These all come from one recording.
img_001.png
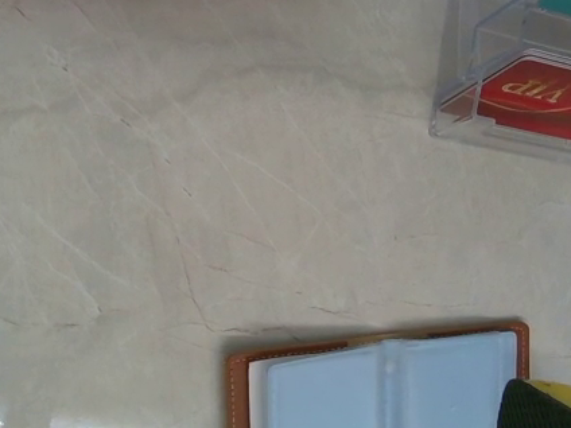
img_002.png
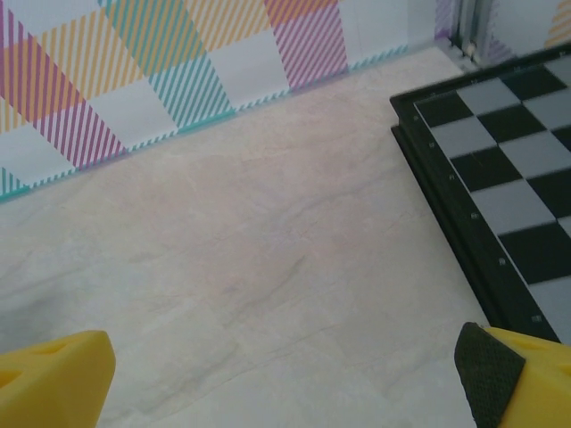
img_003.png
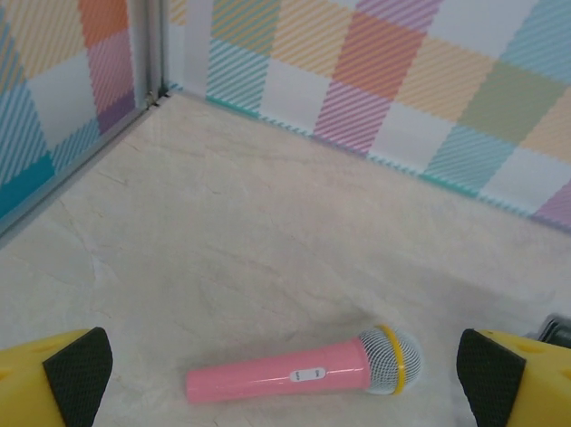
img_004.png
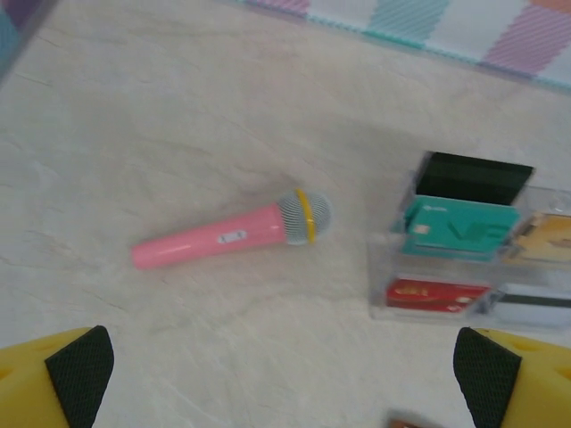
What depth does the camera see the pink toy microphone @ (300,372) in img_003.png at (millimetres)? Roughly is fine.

255 millimeters.

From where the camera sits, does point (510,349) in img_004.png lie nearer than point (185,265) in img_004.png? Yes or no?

Yes.

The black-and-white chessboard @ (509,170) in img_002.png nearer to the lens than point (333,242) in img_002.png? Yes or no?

Yes.

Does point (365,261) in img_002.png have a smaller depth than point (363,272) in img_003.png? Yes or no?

Yes.

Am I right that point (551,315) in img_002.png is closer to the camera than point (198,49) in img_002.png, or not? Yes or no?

Yes.

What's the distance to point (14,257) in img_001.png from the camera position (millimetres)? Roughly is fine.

206 millimeters.

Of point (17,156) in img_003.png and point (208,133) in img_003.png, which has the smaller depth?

Point (17,156) in img_003.png.

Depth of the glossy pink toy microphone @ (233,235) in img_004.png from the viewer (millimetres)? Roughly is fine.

302 millimeters.

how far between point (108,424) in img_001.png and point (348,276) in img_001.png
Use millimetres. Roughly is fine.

125 millimeters.

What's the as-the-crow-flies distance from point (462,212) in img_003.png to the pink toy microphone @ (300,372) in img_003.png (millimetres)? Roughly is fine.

331 millimeters.

